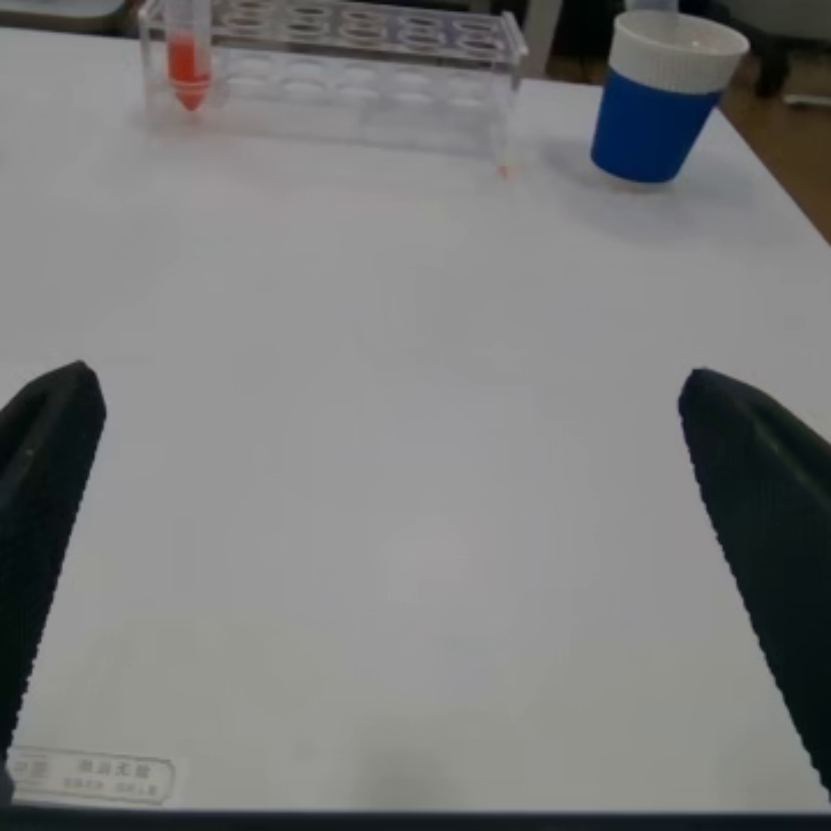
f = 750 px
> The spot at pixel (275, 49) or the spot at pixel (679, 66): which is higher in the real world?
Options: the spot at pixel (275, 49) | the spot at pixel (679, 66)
the spot at pixel (679, 66)
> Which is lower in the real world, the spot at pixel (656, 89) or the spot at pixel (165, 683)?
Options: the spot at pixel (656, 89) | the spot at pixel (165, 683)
the spot at pixel (165, 683)
